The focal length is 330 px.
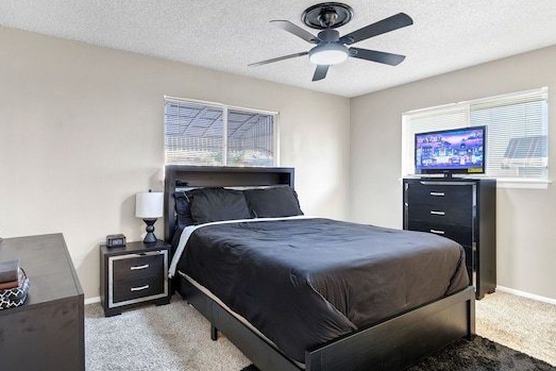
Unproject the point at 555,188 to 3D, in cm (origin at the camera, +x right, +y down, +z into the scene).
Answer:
(272, 3, 330)

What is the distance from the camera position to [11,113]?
2.85 meters

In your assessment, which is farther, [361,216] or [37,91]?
[361,216]

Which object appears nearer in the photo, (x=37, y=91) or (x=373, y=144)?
(x=37, y=91)

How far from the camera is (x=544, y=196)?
11.0ft

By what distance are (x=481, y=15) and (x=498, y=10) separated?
0.12m

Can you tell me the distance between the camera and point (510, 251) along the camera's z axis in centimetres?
362

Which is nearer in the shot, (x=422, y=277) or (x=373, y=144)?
(x=422, y=277)

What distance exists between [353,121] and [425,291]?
11.8 feet

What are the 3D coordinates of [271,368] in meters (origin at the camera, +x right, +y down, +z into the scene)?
(-0.04, 1.02, 1.90)

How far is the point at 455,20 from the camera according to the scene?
2.71 metres

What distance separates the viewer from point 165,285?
3226 millimetres

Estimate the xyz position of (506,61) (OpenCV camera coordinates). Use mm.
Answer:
(2488, -1358, 3597)

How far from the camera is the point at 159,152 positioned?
143 inches

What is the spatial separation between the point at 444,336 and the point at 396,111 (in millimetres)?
3239

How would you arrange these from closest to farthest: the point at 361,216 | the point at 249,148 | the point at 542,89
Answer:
the point at 542,89 → the point at 249,148 → the point at 361,216

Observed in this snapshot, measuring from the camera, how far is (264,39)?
10.2 ft

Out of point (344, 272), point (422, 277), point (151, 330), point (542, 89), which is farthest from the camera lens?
point (542, 89)

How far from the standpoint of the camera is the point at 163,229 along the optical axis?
3.65 meters

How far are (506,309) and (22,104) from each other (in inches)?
188

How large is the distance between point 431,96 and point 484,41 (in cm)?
120

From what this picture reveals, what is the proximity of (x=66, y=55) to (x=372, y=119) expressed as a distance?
13.1 ft

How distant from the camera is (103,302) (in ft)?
9.85
